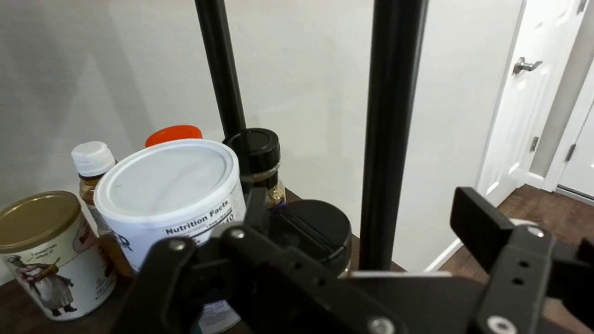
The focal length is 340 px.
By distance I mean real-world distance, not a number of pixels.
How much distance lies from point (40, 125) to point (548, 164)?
2.51 metres

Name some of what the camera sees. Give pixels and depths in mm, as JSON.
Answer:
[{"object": "black shelf post", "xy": [391, 134], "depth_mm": 225}, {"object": "gold-lidded tin", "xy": [50, 269], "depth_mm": 282}, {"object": "white canister", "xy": [167, 178], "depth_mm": 256}, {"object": "black-capped jar", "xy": [259, 153], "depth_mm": 292}]

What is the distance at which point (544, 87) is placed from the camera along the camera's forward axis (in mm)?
1733

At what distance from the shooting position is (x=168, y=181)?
0.25 metres

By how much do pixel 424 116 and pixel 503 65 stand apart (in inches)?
19.99

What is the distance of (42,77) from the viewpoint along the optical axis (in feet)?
1.32

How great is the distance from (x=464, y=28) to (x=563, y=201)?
5.534 feet

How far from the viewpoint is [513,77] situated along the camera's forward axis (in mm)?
1377

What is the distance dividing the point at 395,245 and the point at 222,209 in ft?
3.90

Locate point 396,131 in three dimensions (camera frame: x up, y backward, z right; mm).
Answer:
(24, -223, 64)

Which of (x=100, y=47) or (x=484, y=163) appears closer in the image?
(x=100, y=47)

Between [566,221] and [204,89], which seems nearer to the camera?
[204,89]

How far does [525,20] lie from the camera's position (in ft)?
4.07

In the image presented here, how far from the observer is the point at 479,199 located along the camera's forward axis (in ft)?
0.46

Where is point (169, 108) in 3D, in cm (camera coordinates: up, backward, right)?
(9.0, -51.5, -19.7)

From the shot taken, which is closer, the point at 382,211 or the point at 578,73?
the point at 382,211

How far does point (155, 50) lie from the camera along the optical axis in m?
0.47

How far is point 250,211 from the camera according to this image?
13.2cm
